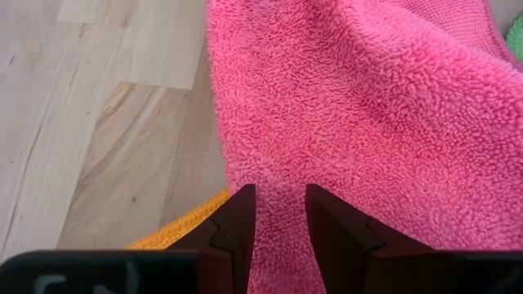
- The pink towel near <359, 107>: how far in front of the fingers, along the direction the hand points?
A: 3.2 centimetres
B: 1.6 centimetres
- A: 3.2 centimetres
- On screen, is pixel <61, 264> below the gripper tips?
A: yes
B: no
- A: yes
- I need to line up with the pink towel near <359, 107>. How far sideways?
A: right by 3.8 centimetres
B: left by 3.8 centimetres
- A: right by 3.8 centimetres
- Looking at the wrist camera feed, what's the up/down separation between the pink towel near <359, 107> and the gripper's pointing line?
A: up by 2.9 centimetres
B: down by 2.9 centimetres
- A: up by 2.9 centimetres
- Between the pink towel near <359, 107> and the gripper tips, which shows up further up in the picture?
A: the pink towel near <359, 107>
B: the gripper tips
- A: the pink towel near <359, 107>
